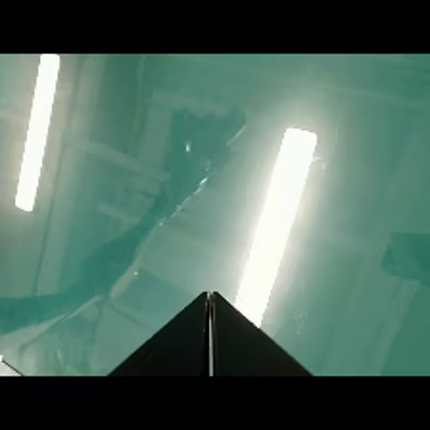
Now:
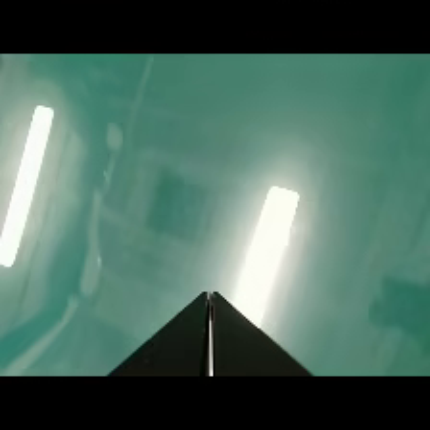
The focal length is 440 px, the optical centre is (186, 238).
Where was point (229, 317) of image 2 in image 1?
on the gripper
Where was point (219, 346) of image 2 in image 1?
on the gripper
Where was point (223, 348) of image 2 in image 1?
on the gripper
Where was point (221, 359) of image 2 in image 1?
on the gripper
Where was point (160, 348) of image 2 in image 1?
on the gripper
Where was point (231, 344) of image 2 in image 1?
on the gripper
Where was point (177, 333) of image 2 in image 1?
on the gripper
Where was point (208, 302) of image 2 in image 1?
on the gripper
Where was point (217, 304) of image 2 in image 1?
on the gripper
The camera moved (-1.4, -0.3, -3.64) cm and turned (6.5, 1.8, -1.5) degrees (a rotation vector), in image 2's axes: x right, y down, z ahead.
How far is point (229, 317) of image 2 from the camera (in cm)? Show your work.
Same point in image 1: it moves with the camera, so can't triangulate
Depth by eye: about 13.9 cm
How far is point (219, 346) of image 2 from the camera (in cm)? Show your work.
Same point in image 1: it moves with the camera, so can't triangulate
Depth by eye: about 12.3 cm
